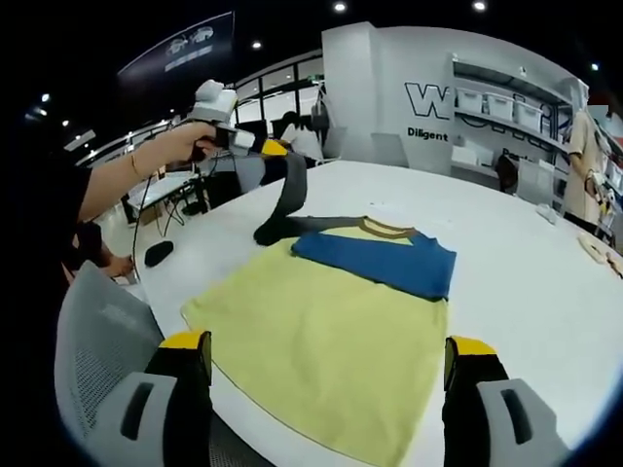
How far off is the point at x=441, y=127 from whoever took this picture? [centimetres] Approximately 190.5 cm.
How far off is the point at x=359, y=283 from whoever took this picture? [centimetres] Approximately 31.5 cm.
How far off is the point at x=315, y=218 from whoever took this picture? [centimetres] Approximately 51.6 cm.
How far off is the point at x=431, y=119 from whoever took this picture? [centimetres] Approximately 191.4 cm.
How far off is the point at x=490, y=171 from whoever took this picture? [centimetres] Approximately 138.2 cm.
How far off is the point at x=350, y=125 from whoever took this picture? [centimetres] Approximately 221.4 cm.
